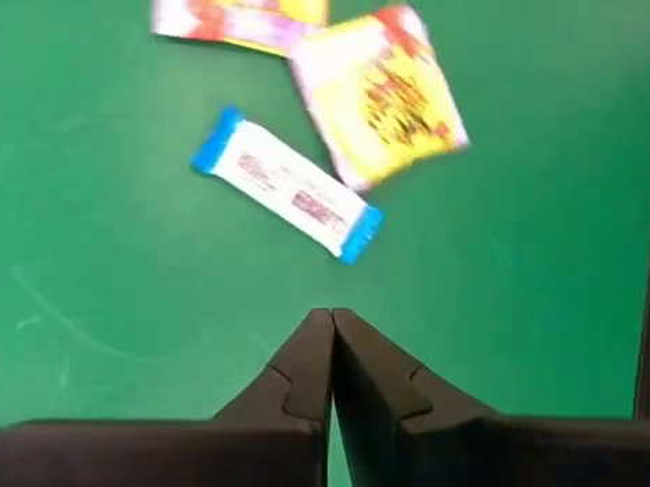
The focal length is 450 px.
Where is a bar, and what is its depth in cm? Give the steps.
Pixel: (286, 184)
Endpoints: (208, 135), (372, 239)
Apparent span = √((372 - 208)² + (239 - 135)²) = 194 px
Physical span ≈ 9.5 cm
Distance from the camera = focal length · physical span / apparent span = 450 · 9.5 / 194 = 22.0 cm
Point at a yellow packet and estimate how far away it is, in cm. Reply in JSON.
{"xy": [383, 94], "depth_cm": 23.2}
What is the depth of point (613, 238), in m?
0.292
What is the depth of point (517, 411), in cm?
26.8
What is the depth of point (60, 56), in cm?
19.3
